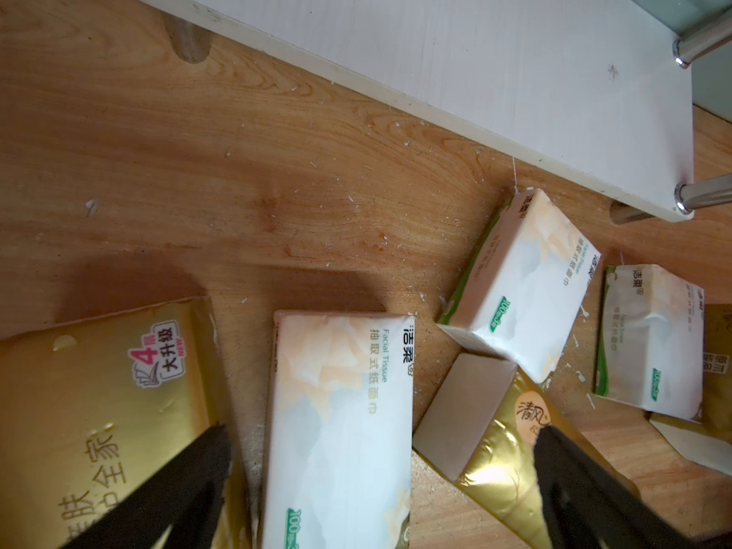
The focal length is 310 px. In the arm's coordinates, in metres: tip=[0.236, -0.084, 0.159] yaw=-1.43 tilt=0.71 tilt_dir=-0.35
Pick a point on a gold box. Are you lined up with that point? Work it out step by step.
Gold box: pixel (76, 404)
Where the gripper would land if lowered straight down: (319, 381)
Offset right in the image ≈ -0.102 m
Offset up in the image ≈ 0.003 m
Image right, in the arm's axes = (cos(yaw), sin(yaw)) = (cos(-1.43), sin(-1.43)) = (0.140, -0.990)
Image up, in the arm's axes = (-sin(yaw), cos(yaw)) = (0.990, 0.140)
Move = offset right × image right + offset up × image up = -0.102 × (0.140, -0.990) + 0.003 × (0.990, 0.140) = (-0.011, 0.101) m
New position = tip + move = (0.236, -0.084) + (-0.011, 0.101) = (0.225, 0.017) m
Distance to move = √((-0.011)² + 0.101²) = 0.102 m
Lined up (within 0.02 m)? 0.102 ≥ 0.02, so no
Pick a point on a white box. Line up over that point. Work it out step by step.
White box: pixel (337, 428)
Where the gripper would land if lowered straight down: (319, 381)
Offset right in the image ≈ 0.012 m
Offset up in the image ≈ -0.025 m
Image right, in the arm's axes = (cos(yaw), sin(yaw)) = (cos(-1.43), sin(-1.43)) = (0.140, -0.990)
Image up, in the arm's axes = (-sin(yaw), cos(yaw)) = (0.990, 0.140)
Move = offset right × image right + offset up × image up = 0.012 × (0.140, -0.990) + (-0.025) × (0.990, 0.140) = (-0.023, -0.015) m
New position = tip + move = (0.236, -0.084) + (-0.023, -0.015) = (0.213, -0.099) m
Distance to move = √((-0.023)² + (-0.015)²) = 0.027 m
Lined up already (within 0.02 m)? 0.027 ≥ 0.02, so no
